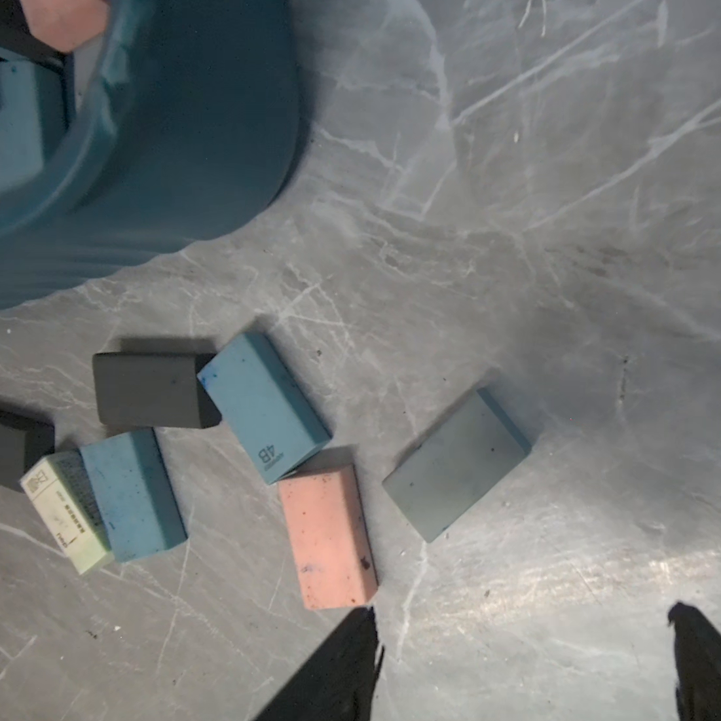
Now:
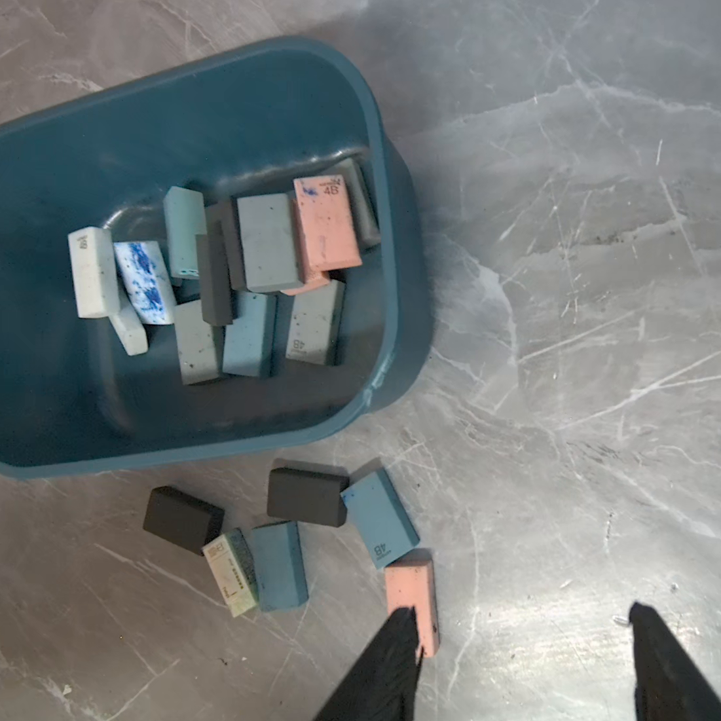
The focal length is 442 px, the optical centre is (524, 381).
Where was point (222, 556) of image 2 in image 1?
[47, 489]
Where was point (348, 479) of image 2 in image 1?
[211, 355]
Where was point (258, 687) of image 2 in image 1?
[142, 664]
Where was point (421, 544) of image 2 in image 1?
[334, 442]
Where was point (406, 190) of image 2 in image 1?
out of view
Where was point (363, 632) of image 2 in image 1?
[268, 579]
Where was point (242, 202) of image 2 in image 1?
out of view
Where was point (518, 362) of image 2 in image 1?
[453, 123]
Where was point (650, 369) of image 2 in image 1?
[681, 96]
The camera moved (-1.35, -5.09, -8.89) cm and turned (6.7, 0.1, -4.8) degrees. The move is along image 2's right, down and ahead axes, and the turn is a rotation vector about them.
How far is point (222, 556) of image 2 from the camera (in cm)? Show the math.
Same point in image 1: (47, 489)
Lens distortion: small, but non-square pixels can throw off triangulation
Depth by eye ≈ 25.3 cm
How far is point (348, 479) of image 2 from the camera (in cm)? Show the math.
Same point in image 1: (211, 355)
Lens distortion: small
With the camera's turn undone = (211, 355) rotated by (-6.7, -0.1, 4.8) degrees = (212, 381)
Disparity in x = 212 - 348 = -136 px
Pixels from centre = 212 - 524 = -312 px
Depth = (focal length × move right - pixels from centre × move ahead) / disparity = (442 × (-1.35) - (-312) × (-8.89)) / (-136) = (-596.7 - 2773.68) / (-136) = -3370.38 / (-136) = 24.8 cm
